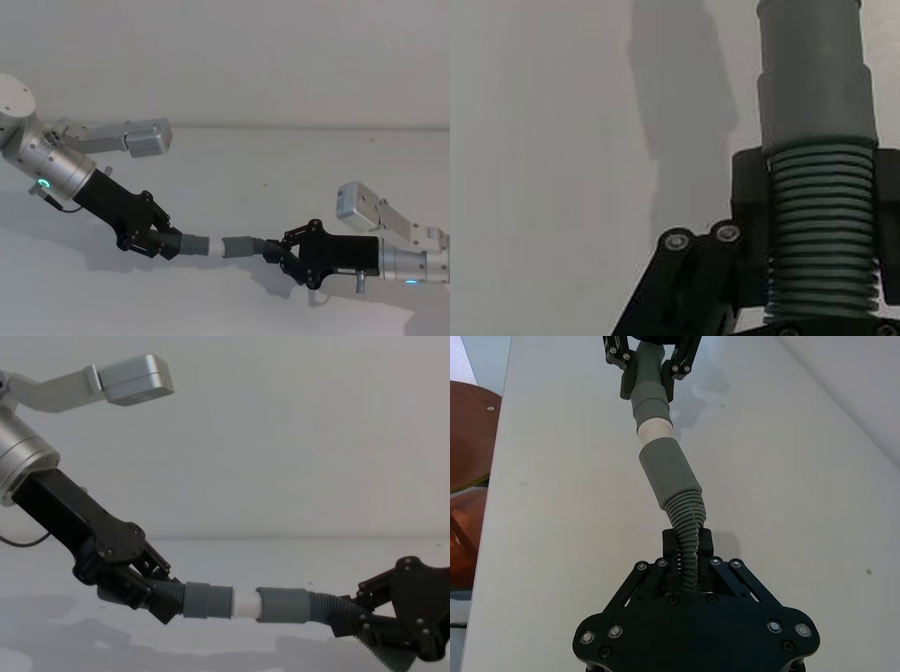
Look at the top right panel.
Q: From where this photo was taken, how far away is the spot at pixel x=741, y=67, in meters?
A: 0.246 m
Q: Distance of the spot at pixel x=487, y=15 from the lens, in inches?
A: 10.0 in
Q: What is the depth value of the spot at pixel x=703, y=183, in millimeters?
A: 237 mm
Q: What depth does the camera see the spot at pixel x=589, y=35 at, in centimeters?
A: 25.1 cm
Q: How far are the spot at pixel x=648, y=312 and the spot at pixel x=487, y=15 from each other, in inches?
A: 6.0 in
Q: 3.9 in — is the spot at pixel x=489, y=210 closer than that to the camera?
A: no
